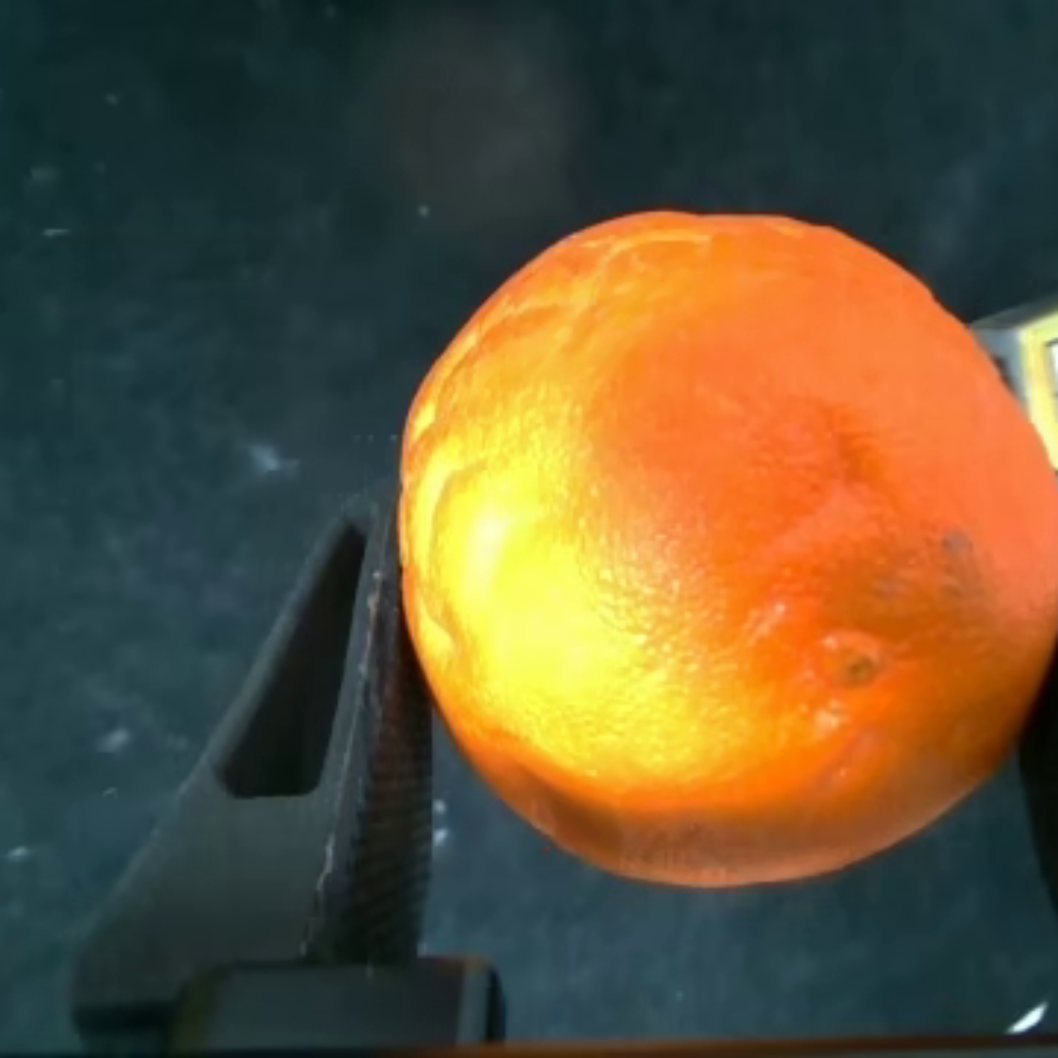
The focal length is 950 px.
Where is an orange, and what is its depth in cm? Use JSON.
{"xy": [739, 518], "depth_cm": 7.7}
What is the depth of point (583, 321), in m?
0.084
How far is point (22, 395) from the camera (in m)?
0.140
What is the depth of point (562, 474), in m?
0.080
